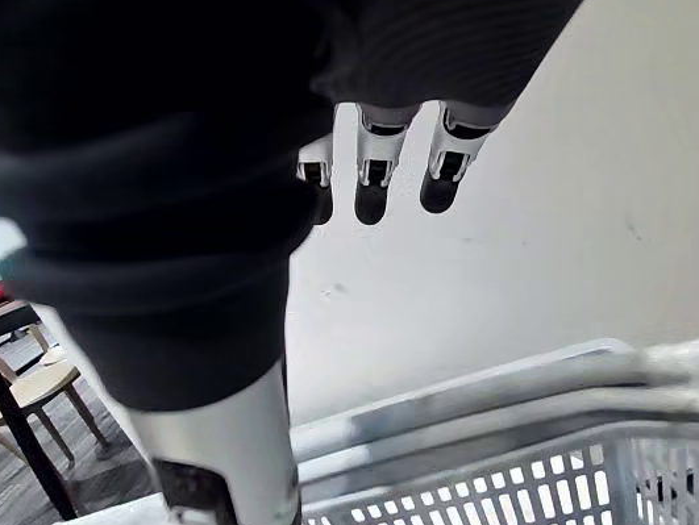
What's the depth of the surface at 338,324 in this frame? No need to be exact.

around 22 inches

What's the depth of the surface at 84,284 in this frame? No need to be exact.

around 2 inches

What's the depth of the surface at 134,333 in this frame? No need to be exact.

around 2 inches

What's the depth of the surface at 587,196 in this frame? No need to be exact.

around 20 inches

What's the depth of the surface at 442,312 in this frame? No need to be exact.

around 22 inches

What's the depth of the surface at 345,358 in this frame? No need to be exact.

around 22 inches

